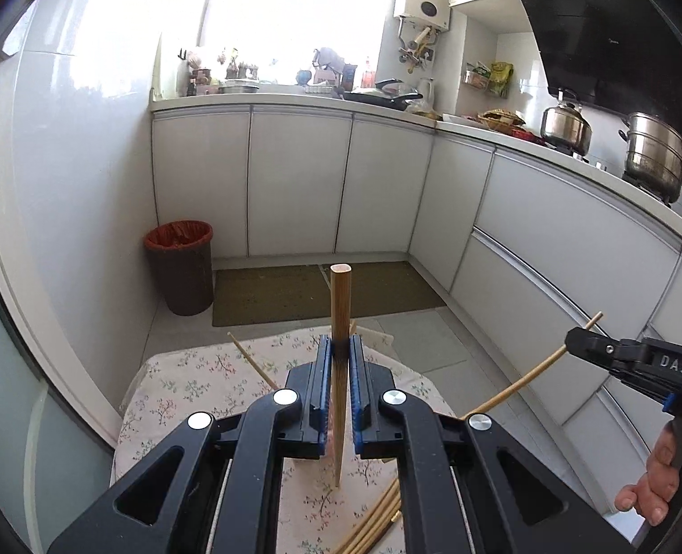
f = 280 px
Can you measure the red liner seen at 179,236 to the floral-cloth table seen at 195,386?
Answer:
About 727 millimetres.
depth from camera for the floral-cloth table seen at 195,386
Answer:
About 426 millimetres.
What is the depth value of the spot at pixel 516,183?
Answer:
About 736 millimetres.
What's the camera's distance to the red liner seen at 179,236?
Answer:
About 943 millimetres.
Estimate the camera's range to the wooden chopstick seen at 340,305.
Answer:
About 107 millimetres.
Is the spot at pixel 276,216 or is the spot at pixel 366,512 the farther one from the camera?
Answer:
The spot at pixel 276,216.
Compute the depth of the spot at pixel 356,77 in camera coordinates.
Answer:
About 1327 millimetres.
